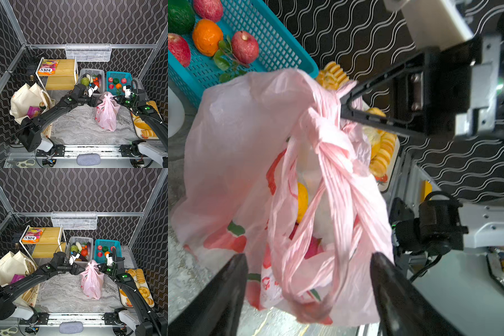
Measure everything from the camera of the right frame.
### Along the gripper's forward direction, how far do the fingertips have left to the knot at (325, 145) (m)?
Around 0.037 m to go.

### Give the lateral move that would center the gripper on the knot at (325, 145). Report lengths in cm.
Approximately 1.0 cm right.

